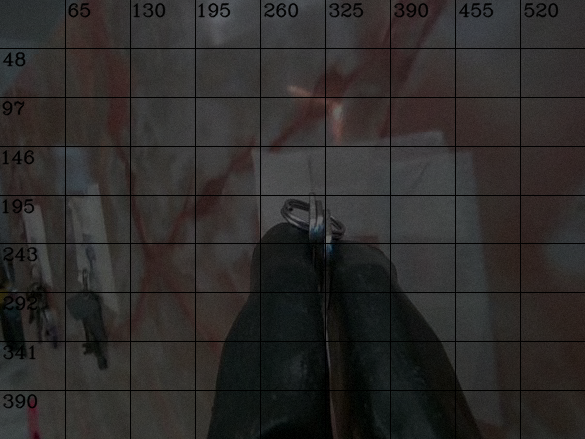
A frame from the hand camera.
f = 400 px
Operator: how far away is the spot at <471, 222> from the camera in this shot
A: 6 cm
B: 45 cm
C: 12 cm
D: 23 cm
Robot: C: 12 cm
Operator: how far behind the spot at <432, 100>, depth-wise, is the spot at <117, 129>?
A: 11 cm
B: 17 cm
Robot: B: 17 cm
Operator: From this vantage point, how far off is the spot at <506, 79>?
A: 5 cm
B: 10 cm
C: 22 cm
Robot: B: 10 cm
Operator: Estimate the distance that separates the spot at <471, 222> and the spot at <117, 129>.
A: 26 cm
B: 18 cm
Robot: A: 26 cm
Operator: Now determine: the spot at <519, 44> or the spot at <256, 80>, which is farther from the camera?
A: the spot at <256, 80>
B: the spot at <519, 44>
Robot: A: the spot at <256, 80>
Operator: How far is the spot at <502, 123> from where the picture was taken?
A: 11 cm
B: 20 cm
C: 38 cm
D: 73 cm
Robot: A: 11 cm
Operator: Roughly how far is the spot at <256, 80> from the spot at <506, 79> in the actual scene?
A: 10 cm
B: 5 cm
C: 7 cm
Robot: A: 10 cm
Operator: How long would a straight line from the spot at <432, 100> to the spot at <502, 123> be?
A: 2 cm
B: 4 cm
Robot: A: 2 cm
